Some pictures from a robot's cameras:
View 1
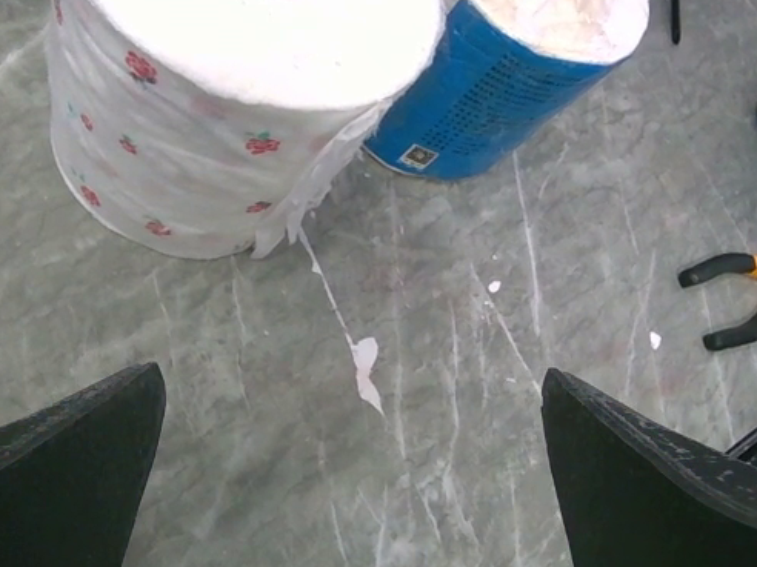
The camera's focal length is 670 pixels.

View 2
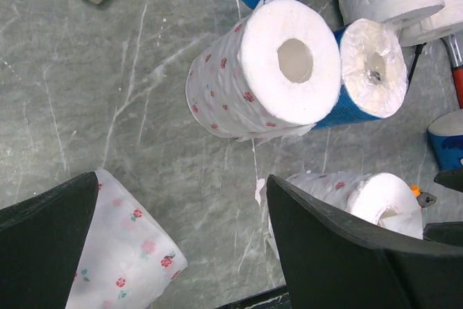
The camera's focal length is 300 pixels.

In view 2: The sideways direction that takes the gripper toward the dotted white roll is right.
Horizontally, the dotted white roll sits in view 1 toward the left.
